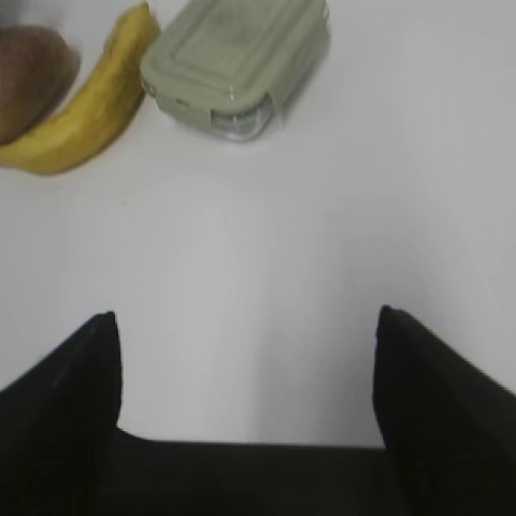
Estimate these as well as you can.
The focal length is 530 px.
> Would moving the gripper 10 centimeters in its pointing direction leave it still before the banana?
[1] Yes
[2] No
1
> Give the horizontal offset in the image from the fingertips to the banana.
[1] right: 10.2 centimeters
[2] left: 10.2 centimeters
2
